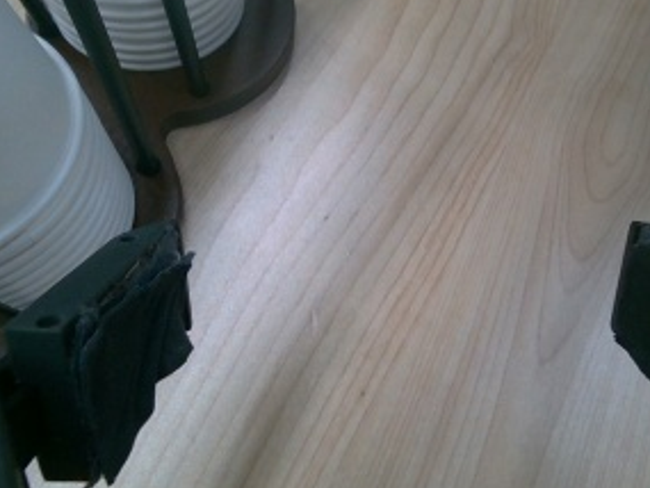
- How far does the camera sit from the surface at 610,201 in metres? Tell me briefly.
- From the viewpoint of this photo, the surface at 610,201 is 0.202 meters away.
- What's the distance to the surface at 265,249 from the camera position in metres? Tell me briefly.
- The z-distance from the camera to the surface at 265,249 is 0.183 meters.
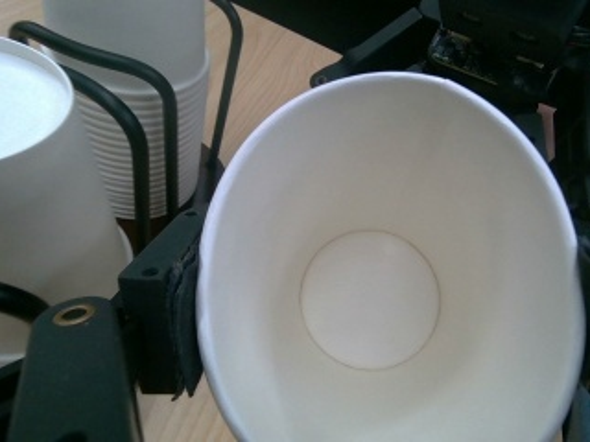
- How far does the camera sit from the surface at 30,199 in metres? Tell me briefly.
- From the viewpoint of this photo, the surface at 30,199 is 0.112 meters away.
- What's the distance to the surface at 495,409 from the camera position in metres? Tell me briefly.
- The z-distance from the camera to the surface at 495,409 is 0.073 meters.
